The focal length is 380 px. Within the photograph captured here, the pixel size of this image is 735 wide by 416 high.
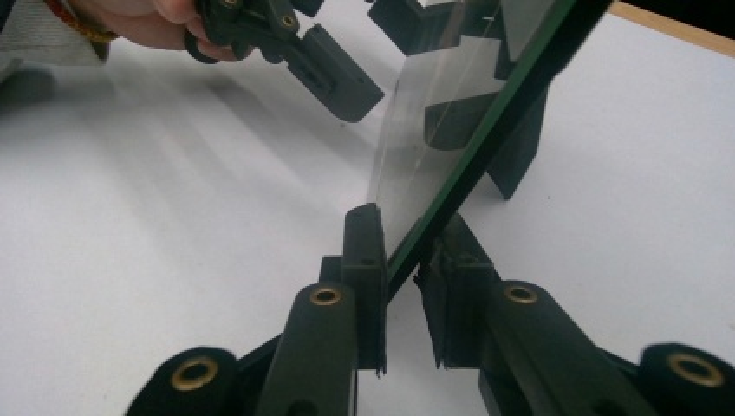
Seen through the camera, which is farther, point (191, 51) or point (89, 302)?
point (191, 51)

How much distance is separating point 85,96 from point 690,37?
511mm

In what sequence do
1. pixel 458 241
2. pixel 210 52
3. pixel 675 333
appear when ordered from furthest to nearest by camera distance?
pixel 210 52, pixel 675 333, pixel 458 241

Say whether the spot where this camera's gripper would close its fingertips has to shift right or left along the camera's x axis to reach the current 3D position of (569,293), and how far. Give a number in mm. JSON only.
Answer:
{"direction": "right", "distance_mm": 81}

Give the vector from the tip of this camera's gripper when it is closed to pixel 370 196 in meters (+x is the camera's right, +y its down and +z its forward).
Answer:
(-0.007, -0.015, 0.087)

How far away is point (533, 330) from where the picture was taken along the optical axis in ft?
0.202

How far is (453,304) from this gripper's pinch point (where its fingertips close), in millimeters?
39

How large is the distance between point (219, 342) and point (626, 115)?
11.01 inches

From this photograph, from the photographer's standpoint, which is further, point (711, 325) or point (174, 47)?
point (174, 47)

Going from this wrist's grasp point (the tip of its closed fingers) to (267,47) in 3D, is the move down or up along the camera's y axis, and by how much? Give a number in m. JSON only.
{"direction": "up", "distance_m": 0.084}

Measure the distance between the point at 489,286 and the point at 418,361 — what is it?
84 mm

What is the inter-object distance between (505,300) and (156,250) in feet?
0.541

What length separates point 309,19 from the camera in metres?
0.333

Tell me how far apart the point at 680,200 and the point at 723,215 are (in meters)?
0.020

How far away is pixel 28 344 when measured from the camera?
0.149 m

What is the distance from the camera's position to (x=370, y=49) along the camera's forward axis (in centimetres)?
30.3

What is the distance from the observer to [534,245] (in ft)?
0.597

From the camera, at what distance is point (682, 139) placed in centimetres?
23.6

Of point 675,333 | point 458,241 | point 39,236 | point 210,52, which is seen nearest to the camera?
point 458,241

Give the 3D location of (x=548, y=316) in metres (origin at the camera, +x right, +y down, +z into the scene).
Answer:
(0.032, 0.019, 0.065)

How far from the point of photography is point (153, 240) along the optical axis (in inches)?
7.14

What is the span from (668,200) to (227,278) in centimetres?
23.2

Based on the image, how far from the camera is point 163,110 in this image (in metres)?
0.246

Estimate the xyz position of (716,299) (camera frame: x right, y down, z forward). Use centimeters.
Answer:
(15.6, 4.0, 16.6)

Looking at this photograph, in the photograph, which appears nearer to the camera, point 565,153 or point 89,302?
point 89,302

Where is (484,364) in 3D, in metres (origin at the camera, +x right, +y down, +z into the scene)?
(0.024, 0.032, 0.076)

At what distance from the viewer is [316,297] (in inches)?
2.83
